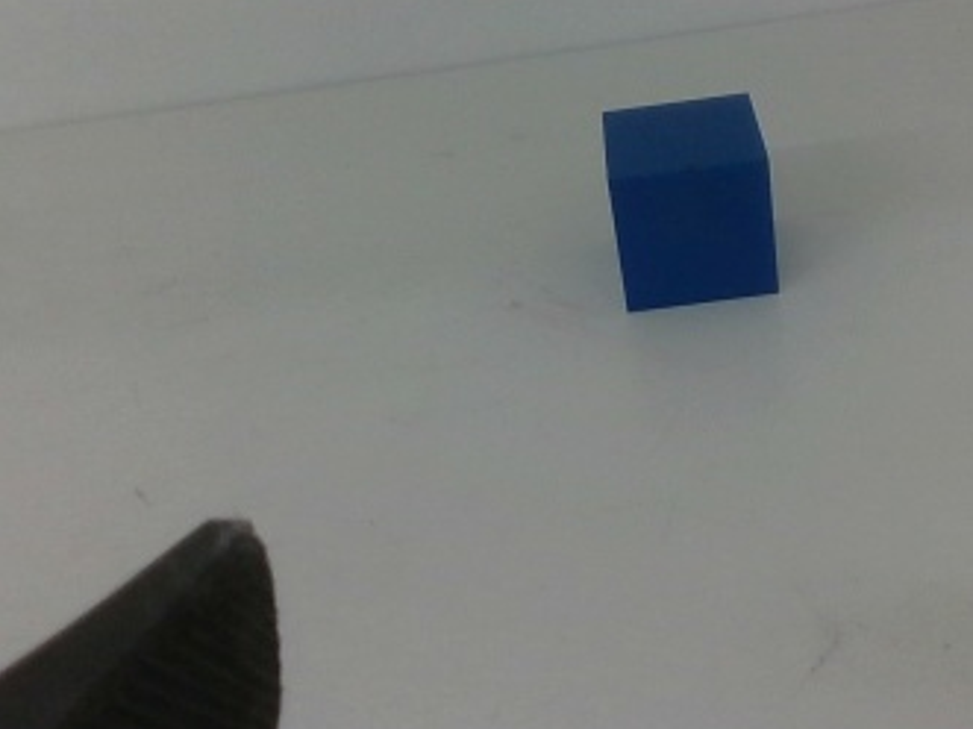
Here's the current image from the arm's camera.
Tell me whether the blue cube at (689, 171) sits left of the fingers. nope
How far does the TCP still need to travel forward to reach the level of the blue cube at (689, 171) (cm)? 29.1
